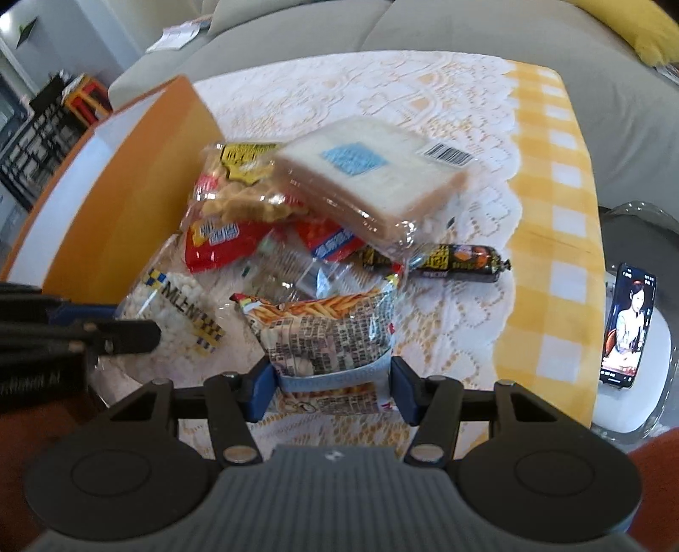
the grey sofa near (x=467, y=33) or the spot at pixel (x=451, y=393) nearer camera: The spot at pixel (x=451, y=393).
point-to-point distance the spot at pixel (x=383, y=44)–the red packet near (x=216, y=242): 0.471m.
depth at the dark sausage stick near (x=458, y=261): 0.186m.
the wrapped sandwich near (x=369, y=174) vs the biscuit bag near (x=241, y=187) farther: The biscuit bag.
distance camera to the red packet near (x=216, y=242): 0.251m.
distance from camera to the fries-print snack bag near (x=326, y=335): 0.120m.
viewer distance to the spot at pixel (x=383, y=44): 0.440m.
